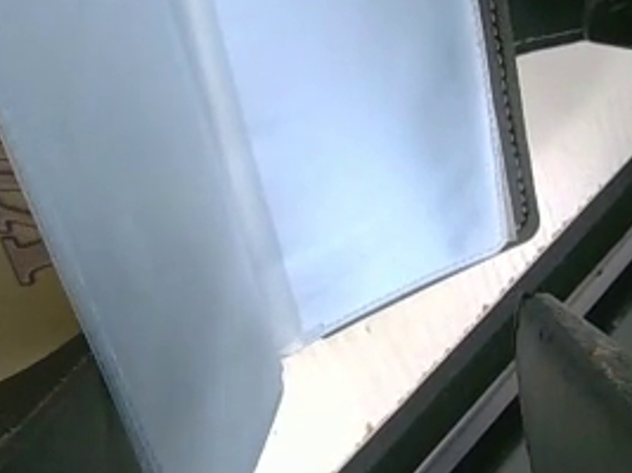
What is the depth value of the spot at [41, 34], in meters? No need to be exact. About 0.11 m.
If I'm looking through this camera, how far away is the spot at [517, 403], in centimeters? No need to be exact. About 25 cm.
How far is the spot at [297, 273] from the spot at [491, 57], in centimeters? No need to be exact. About 6 cm.
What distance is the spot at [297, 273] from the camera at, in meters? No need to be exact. About 0.18 m.
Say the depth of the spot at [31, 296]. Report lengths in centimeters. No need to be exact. About 14 cm.
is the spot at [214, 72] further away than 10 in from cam No.
